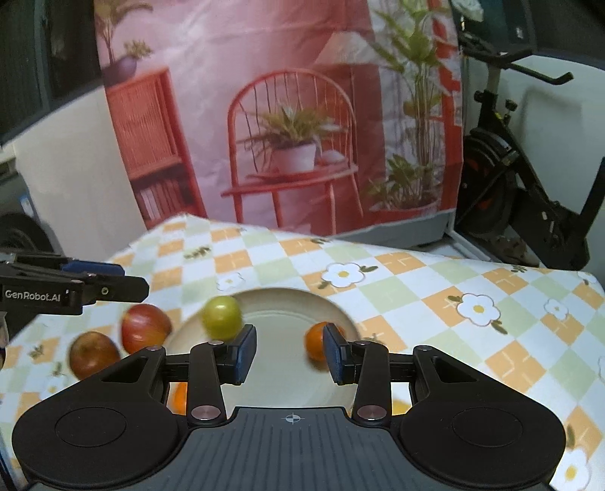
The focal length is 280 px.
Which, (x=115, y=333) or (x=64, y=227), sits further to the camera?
(x=64, y=227)

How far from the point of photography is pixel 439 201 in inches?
41.79

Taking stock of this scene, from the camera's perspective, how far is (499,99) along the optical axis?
2.454ft

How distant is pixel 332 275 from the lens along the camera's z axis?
37.4cm

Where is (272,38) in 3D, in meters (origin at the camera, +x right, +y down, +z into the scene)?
(-0.048, -0.664, 0.634)

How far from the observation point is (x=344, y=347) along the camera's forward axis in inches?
4.16

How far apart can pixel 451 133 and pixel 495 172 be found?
0.786 ft

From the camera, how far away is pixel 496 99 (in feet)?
2.489

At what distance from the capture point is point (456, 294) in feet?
0.989

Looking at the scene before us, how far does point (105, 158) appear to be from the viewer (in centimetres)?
93.7

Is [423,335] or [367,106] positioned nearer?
[423,335]

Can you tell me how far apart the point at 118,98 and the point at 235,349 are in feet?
2.853

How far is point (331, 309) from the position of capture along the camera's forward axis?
11.16 inches

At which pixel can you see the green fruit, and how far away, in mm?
(222, 316), 272 mm

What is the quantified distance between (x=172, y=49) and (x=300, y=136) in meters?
0.487

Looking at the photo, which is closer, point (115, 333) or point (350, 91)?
point (115, 333)

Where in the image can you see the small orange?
[316,342]

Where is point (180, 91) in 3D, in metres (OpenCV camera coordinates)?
(-0.314, -0.497, 0.659)

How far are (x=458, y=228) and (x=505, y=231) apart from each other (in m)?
0.250
